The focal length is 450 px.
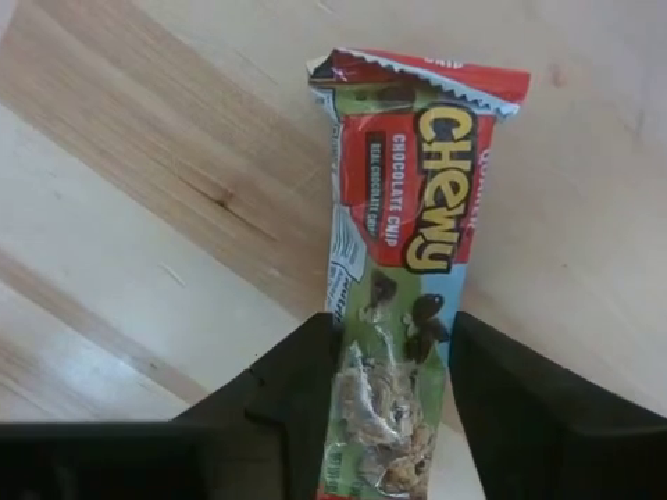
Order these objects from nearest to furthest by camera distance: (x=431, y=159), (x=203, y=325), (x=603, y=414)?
(x=603, y=414) → (x=431, y=159) → (x=203, y=325)

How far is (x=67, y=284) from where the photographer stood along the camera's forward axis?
12.4 centimetres

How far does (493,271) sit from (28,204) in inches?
4.72

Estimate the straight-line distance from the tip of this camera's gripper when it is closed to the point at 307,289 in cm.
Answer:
2.5

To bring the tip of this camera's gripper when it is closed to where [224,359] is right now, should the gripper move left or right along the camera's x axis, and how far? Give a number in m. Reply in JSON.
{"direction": "left", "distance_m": 0.045}

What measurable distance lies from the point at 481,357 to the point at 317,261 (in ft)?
0.161

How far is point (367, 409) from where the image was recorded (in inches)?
3.81

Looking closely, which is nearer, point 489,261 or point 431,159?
point 431,159

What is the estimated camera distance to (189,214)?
114 mm

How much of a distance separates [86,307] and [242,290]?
45 mm

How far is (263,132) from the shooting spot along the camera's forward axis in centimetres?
10.6

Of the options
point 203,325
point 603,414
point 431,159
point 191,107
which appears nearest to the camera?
point 603,414

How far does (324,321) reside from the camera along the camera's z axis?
9.9cm

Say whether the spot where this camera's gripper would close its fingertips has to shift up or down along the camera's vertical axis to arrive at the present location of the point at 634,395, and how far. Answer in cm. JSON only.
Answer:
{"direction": "down", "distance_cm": 2.2}

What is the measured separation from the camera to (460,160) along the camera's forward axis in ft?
0.276

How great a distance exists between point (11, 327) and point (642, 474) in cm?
15.0

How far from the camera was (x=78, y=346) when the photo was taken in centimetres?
13.1

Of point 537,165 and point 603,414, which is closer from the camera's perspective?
point 603,414

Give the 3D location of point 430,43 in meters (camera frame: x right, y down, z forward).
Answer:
(0.021, -0.044, 0.097)

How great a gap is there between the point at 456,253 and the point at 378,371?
0.030 meters

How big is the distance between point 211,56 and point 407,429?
0.306 feet

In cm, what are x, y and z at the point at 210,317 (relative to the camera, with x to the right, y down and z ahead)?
(-3.4, 1.8, 12.5)

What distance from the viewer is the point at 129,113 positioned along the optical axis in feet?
0.350

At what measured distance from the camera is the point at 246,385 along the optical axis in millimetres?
70

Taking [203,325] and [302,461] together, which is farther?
[203,325]

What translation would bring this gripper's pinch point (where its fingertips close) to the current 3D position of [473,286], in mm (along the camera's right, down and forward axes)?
(22, -10, 7)

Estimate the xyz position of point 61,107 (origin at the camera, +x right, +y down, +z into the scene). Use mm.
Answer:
(-64, -33, 107)
